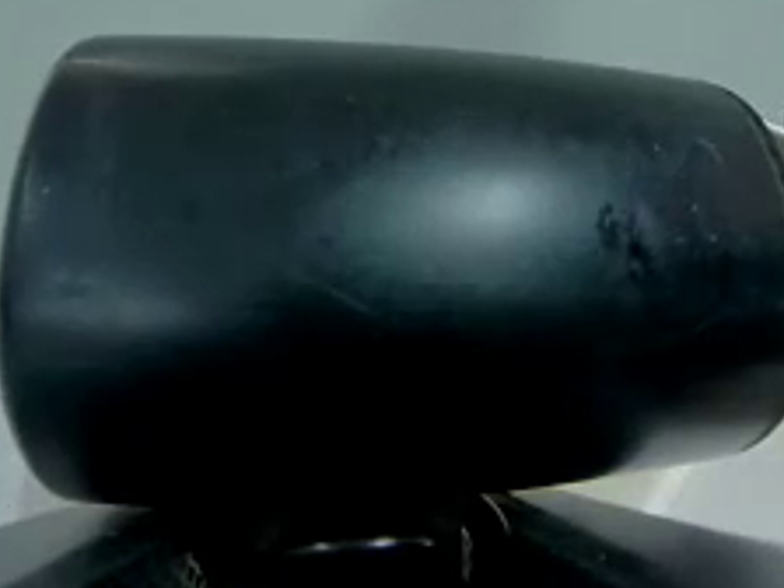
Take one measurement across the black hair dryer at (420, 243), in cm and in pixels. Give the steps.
True size ≈ 7.4 cm
Endpoints: (420, 50), (420, 495)
Apparent size = 495 - 50 = 445 px
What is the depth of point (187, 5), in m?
0.49
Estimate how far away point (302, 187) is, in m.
0.07
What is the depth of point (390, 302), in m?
0.07
